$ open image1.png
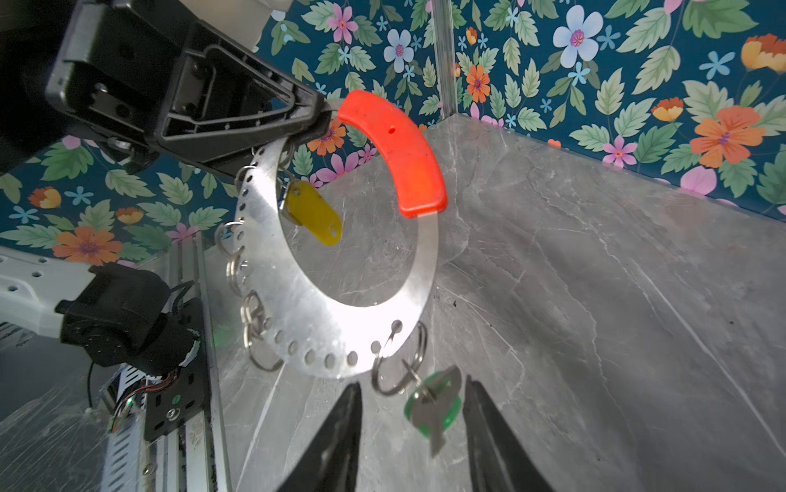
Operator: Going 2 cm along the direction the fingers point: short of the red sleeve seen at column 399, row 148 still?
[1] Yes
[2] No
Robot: [1]
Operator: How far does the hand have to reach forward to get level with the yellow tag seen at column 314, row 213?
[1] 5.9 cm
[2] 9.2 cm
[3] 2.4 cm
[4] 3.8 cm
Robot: [2]
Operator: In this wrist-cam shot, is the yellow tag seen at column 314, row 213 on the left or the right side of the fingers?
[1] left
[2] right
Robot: [1]
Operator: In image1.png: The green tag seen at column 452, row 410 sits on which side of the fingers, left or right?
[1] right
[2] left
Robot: [1]
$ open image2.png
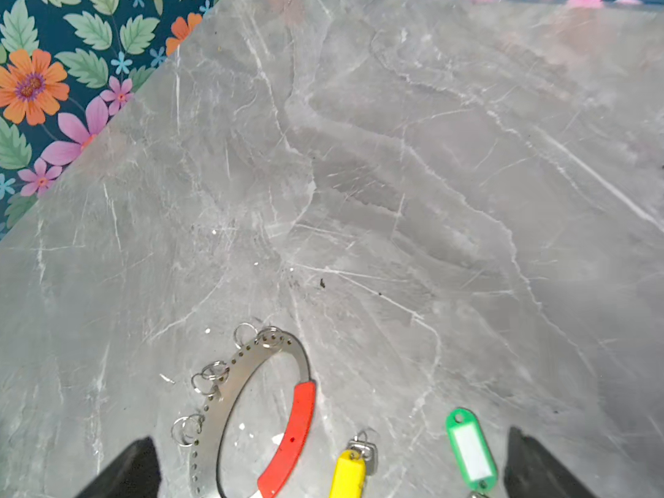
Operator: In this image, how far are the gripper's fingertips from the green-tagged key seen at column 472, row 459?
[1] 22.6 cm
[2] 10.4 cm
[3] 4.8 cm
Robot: [1]
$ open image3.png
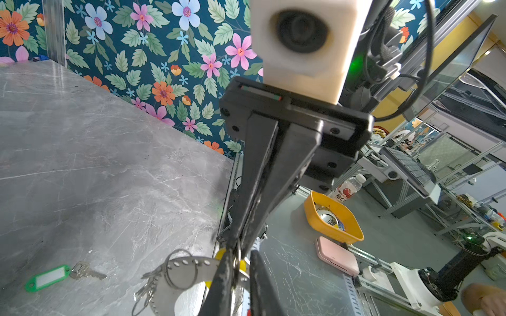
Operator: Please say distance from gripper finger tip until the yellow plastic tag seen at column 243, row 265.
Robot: 1.5 cm
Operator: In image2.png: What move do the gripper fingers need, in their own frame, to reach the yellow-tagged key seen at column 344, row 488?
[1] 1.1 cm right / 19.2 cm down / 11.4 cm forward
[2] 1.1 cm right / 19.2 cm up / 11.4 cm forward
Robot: [1]
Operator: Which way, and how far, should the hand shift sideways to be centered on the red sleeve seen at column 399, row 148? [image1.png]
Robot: 0.3 cm left
